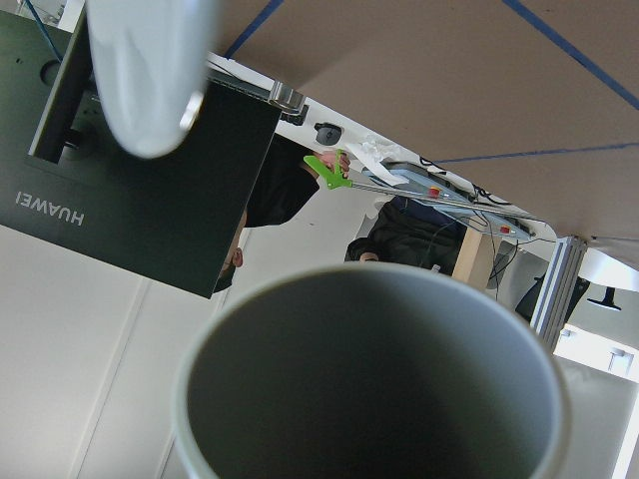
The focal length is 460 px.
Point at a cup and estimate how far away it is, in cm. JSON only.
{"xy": [377, 369], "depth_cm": 14.3}
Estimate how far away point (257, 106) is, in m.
0.729
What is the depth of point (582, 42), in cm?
38.0
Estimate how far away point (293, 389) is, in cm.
13.4
